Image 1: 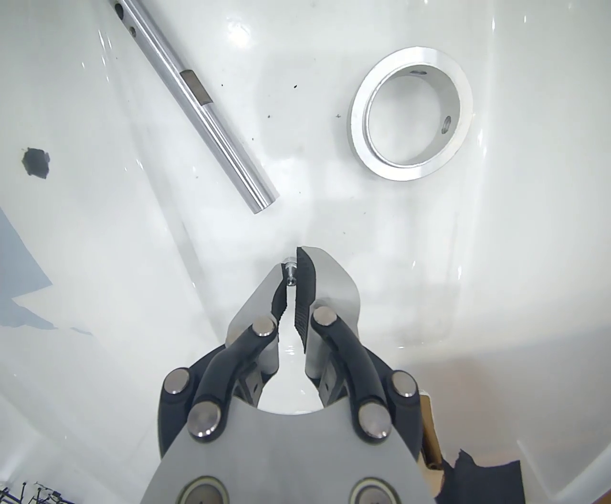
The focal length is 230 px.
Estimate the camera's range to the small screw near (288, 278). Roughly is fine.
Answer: Its depth is about 122 mm.
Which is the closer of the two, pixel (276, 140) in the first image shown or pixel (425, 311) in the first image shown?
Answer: The closer one is pixel (276, 140) in the first image shown.
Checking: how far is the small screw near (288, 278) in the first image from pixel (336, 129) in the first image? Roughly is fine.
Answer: Approximately 81 mm.
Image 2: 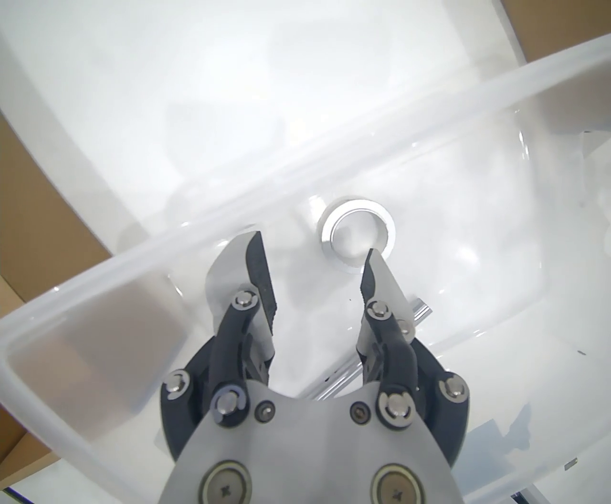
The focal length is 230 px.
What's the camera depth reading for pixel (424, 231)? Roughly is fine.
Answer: The camera is 169 mm from pixel (424, 231).
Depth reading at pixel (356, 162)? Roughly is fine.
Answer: 152 mm from the camera.
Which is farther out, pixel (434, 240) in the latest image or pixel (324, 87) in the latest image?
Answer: pixel (434, 240) in the latest image
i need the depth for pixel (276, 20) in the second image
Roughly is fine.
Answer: About 126 mm from the camera.
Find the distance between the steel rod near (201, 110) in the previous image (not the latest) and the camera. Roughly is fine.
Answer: 113 mm, roughly.
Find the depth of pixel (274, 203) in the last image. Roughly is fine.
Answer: That's 154 mm.
